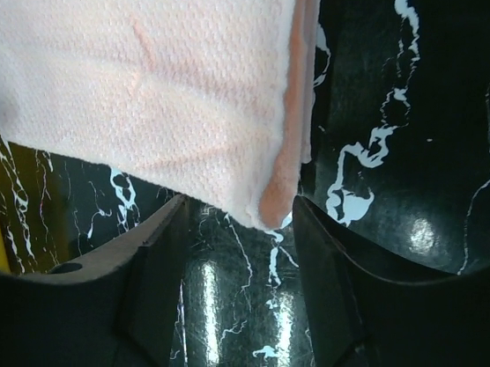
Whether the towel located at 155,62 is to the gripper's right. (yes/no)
No
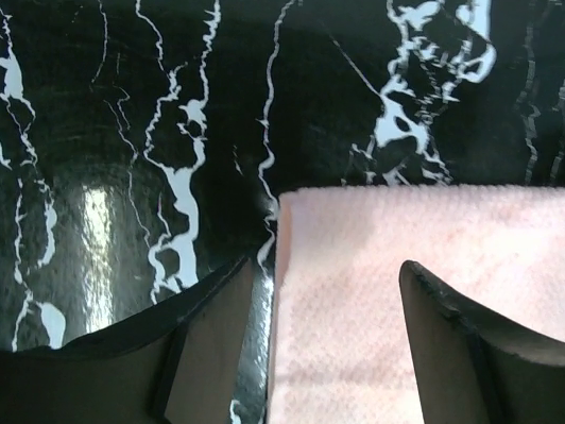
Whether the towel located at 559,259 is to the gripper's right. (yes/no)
Yes
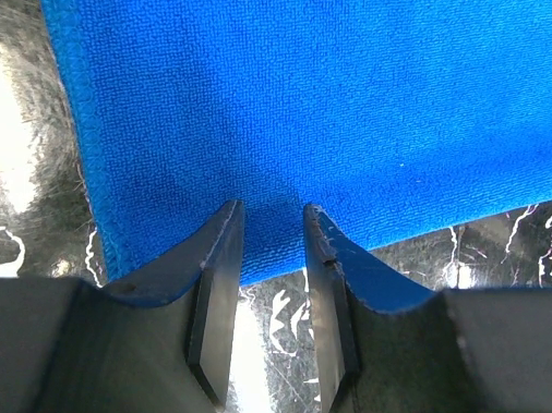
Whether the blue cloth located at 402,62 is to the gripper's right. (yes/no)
Yes
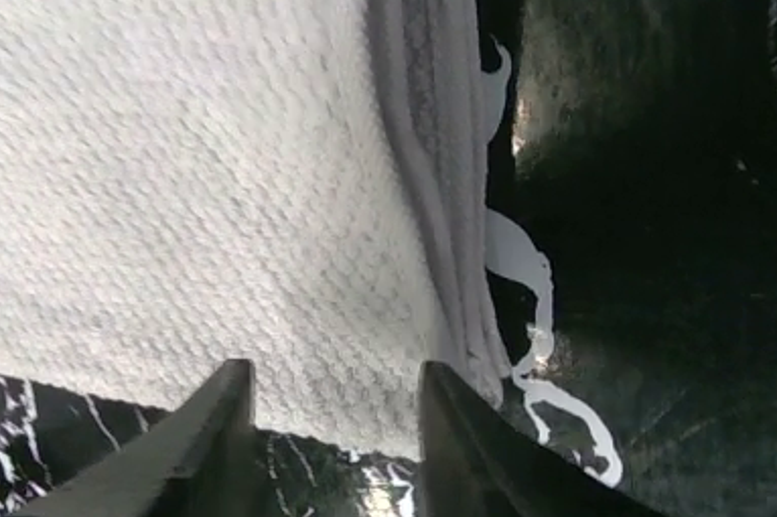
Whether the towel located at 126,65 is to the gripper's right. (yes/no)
No
